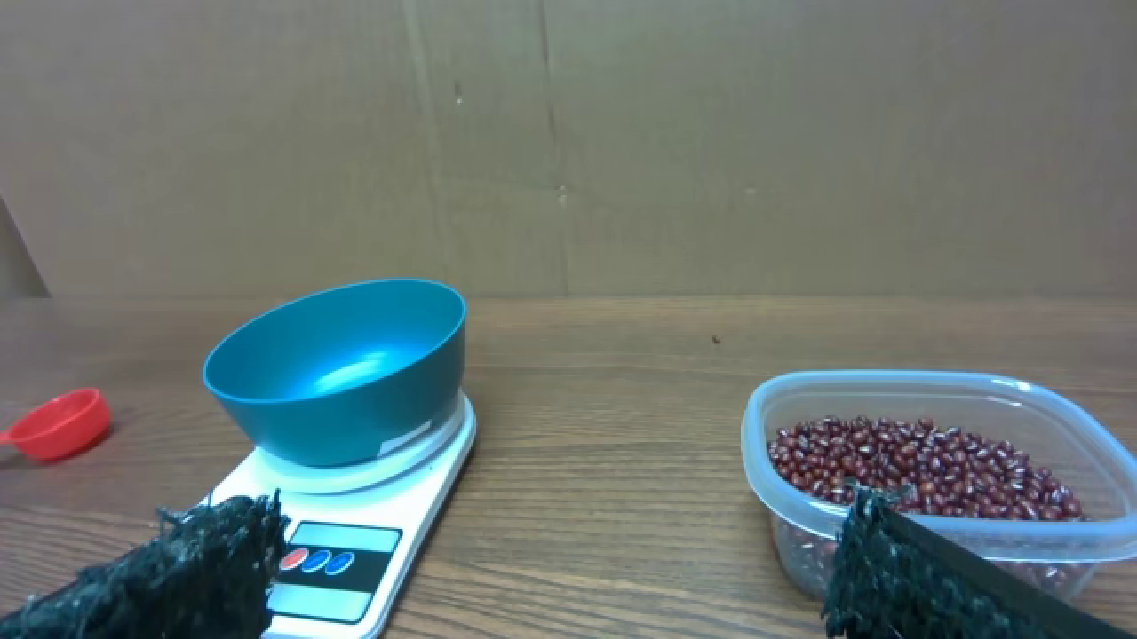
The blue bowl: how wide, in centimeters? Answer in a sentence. The width across the blue bowl works out to 13.9 cm.
